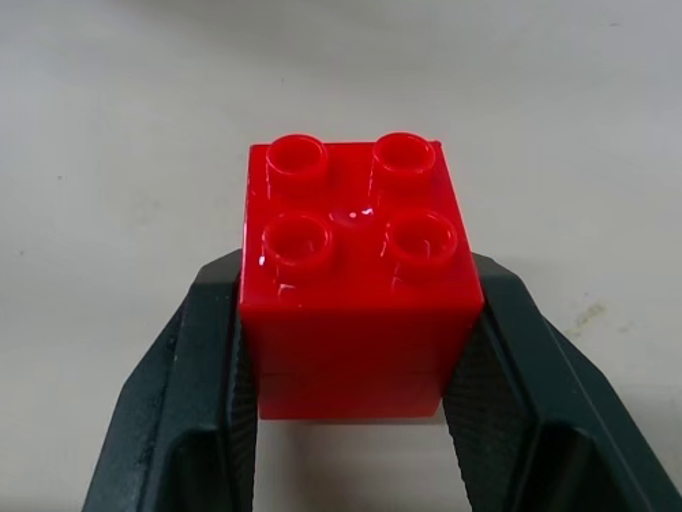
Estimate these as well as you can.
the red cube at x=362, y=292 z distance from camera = 3 inches
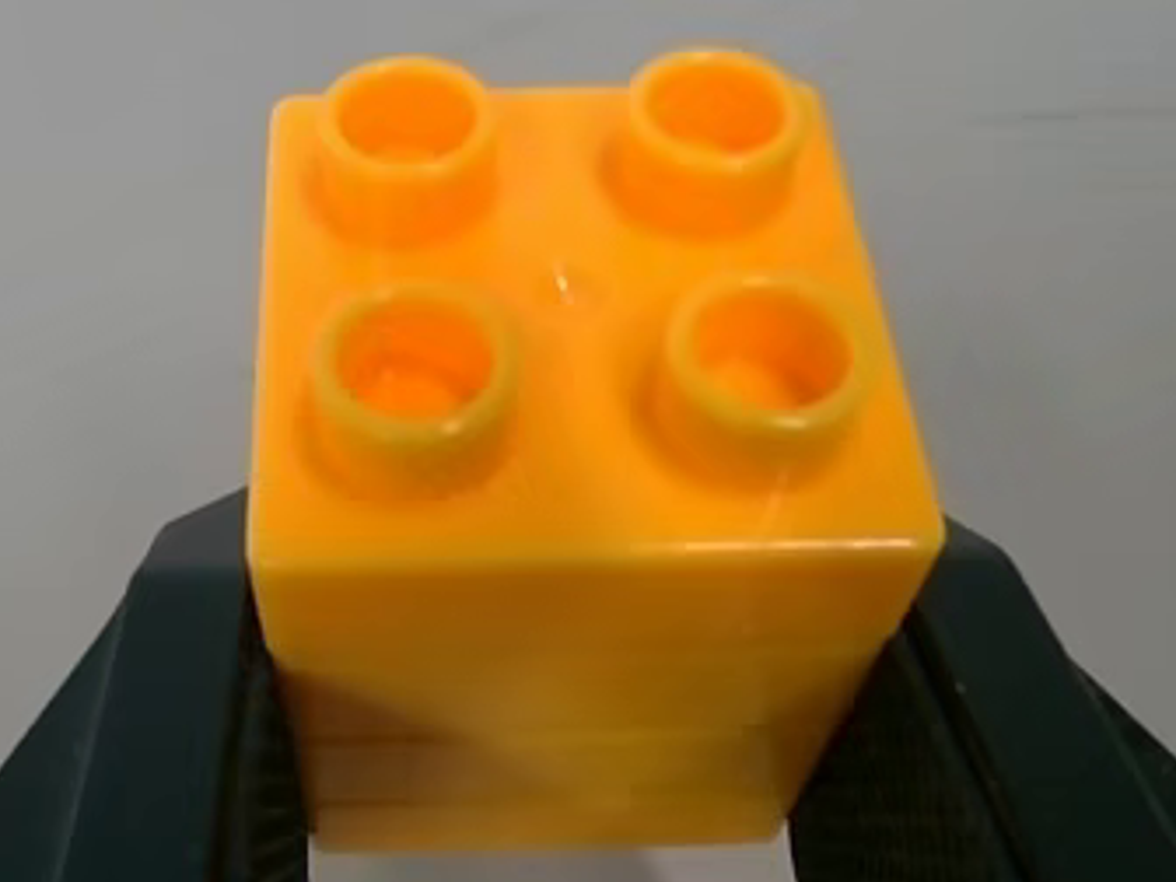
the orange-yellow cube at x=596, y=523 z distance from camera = 3 inches
